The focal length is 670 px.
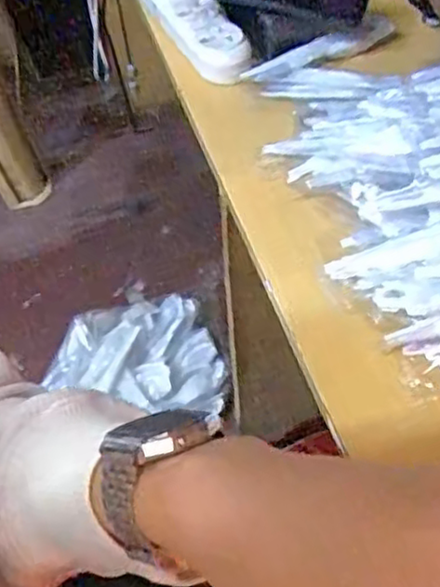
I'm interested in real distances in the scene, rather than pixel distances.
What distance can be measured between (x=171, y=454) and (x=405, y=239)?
0.30 metres

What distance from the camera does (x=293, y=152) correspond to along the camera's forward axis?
55.3 centimetres

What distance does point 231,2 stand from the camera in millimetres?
624

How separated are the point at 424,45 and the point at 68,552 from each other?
573mm

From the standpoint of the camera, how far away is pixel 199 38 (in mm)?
612

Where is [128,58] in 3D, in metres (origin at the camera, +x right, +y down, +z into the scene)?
(-0.123, -0.320, 0.912)

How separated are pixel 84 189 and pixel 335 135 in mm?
884

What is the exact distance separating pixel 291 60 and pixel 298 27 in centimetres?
3.3

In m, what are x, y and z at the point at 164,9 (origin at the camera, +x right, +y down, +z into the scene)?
(-0.056, -0.284, 0.667)

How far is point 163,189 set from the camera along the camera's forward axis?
1.31 meters

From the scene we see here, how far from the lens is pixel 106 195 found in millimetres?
1362

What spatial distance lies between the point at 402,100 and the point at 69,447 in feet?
1.26

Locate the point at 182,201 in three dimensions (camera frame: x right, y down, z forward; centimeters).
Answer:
(-7.0, -17.8, 129.4)

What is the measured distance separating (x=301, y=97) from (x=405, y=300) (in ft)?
0.80

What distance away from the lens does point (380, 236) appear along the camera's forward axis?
19.51 inches

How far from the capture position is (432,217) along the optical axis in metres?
0.48

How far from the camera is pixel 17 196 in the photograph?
1.30m

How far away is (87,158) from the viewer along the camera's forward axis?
1.31 m
